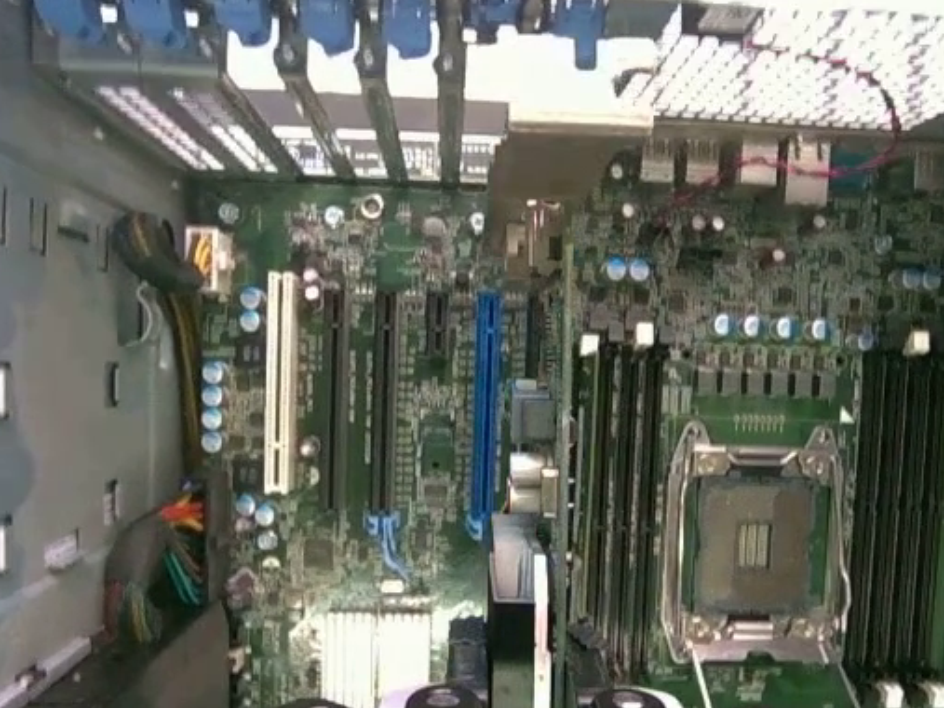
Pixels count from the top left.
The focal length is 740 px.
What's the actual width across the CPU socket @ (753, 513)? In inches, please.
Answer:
Looks like 3 in.
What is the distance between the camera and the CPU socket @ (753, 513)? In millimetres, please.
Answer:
It's 303 mm away.
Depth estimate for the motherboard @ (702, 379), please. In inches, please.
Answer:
Roughly 12 in.
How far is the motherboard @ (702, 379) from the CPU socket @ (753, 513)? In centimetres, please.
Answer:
Around 6 cm.
